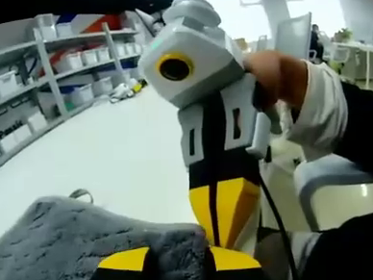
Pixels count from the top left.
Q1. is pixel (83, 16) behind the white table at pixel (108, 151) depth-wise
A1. Yes

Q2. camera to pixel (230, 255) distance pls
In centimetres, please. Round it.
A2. 10 centimetres

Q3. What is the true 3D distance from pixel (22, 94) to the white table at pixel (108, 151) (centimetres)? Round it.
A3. 306 centimetres

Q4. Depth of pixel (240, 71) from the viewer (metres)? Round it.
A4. 0.16 metres

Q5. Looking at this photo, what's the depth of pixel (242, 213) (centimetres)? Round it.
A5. 13 centimetres

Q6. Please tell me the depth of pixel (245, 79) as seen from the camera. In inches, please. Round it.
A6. 6 inches

